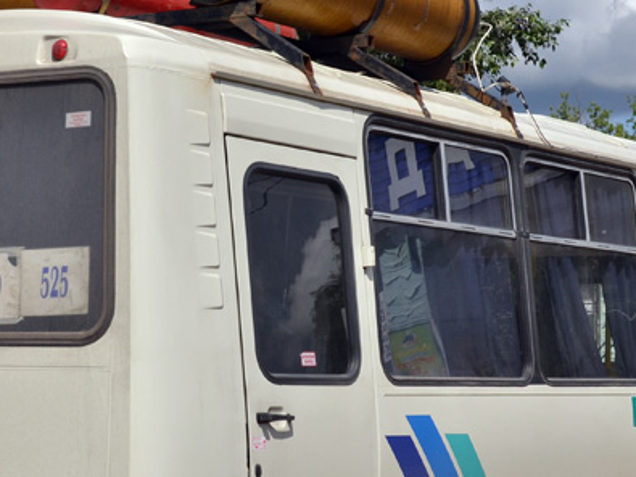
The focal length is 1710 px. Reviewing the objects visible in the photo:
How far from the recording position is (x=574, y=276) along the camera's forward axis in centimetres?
777

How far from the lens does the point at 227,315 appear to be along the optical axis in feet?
18.0

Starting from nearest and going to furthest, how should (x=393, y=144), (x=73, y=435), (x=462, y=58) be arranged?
(x=73, y=435), (x=393, y=144), (x=462, y=58)

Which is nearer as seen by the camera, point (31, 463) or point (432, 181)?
point (31, 463)

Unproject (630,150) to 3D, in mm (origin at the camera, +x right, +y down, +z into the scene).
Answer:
(1523, -425, 8500)

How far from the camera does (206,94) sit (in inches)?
221

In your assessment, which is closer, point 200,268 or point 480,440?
point 200,268

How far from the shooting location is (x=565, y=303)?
25.1 ft

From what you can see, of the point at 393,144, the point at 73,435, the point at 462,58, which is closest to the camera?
the point at 73,435

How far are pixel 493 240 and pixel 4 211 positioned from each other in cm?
236

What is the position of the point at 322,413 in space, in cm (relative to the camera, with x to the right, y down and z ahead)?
(2, 60, 586)

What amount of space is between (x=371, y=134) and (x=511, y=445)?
146cm

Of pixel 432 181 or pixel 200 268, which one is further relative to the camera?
pixel 432 181

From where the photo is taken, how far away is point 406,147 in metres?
6.72

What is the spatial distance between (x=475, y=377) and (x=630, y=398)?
1.43 meters

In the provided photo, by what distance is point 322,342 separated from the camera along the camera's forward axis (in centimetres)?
597

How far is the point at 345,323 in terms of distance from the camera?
6.10 meters

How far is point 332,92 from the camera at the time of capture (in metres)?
6.29

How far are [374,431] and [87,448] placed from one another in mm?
1292

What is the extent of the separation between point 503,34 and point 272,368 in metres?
17.8

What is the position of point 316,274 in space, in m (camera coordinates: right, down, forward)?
(-0.01, 0.13, 6.03)

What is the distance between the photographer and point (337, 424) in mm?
5920

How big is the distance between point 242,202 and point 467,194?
64.7 inches
